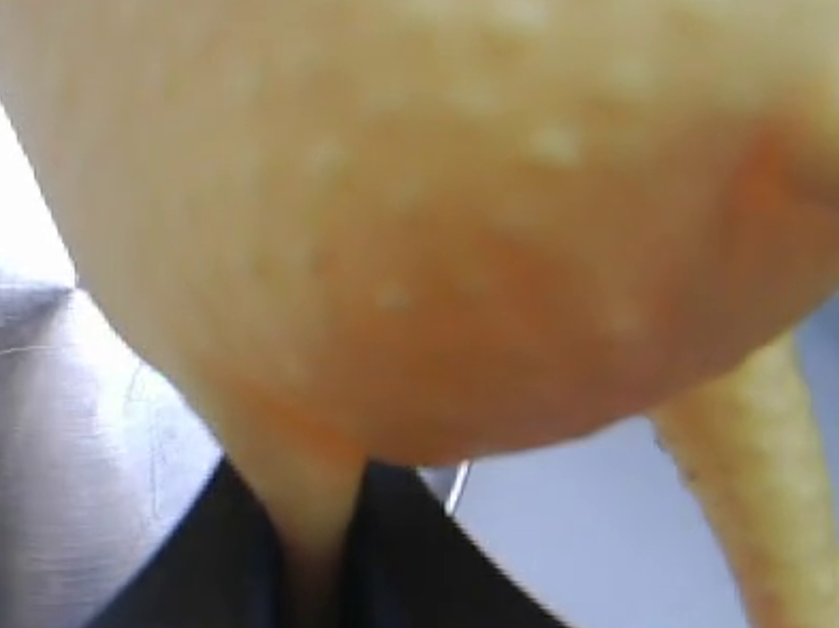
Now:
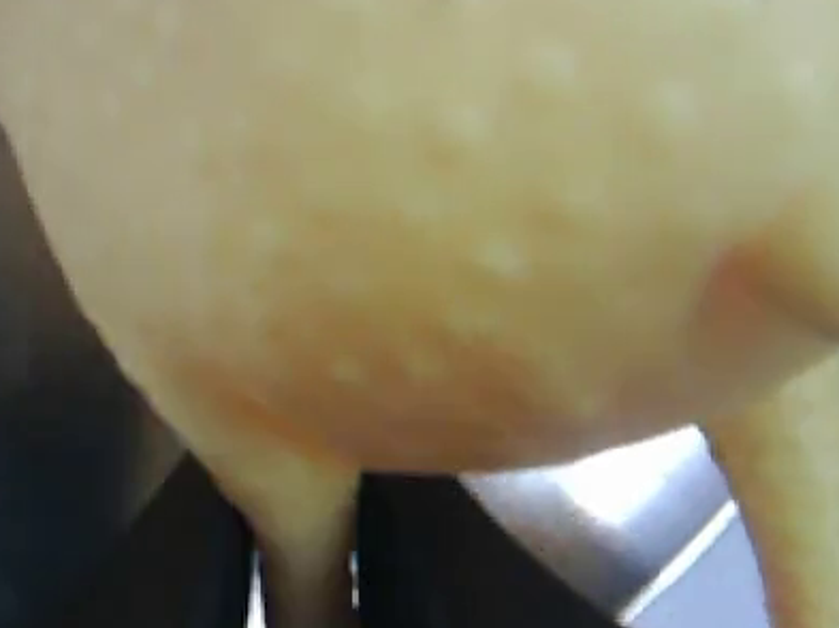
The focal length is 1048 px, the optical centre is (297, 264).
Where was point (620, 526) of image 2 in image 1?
hidden
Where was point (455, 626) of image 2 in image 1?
on the gripper
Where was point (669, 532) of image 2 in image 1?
hidden
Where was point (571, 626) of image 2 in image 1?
on the gripper
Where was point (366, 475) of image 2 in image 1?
on the gripper
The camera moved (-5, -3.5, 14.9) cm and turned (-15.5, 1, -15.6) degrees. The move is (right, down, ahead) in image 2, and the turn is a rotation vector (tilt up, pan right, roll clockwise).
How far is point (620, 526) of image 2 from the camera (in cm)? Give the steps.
Same point in image 1: hidden, so can't triangulate
Depth ≈ 17.4 cm
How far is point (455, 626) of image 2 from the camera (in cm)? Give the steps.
Same point in image 1: it moves with the camera, so can't triangulate
Depth ≈ 7.5 cm
